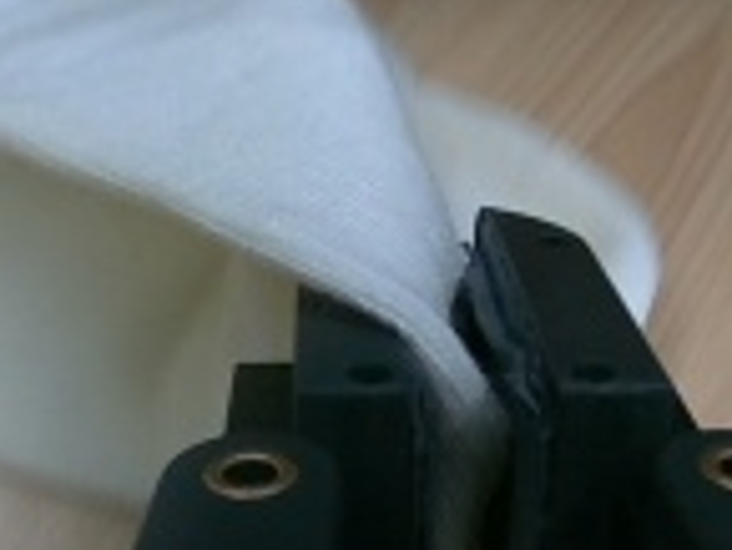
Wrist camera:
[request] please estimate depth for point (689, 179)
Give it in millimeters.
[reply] The camera is 188 millimeters from point (689, 179).
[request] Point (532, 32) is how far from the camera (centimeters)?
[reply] Estimated at 20.5 centimeters.
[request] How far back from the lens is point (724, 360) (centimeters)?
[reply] Somewhere near 16.6 centimeters.
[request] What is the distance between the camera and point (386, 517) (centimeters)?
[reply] That's 8.2 centimeters.
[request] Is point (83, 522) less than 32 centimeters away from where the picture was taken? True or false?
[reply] True.
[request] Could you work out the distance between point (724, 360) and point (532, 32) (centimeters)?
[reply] Somewhere around 7.4 centimeters.
